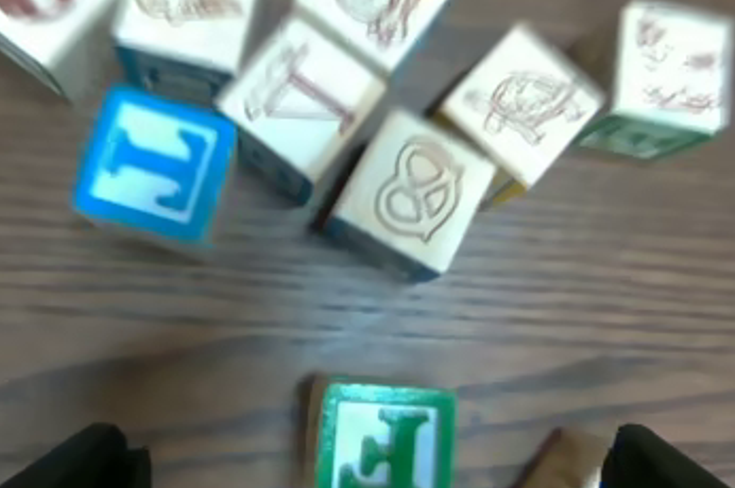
From the fingertips, the distance to the green block @ (383, 455) comes to 58 mm.
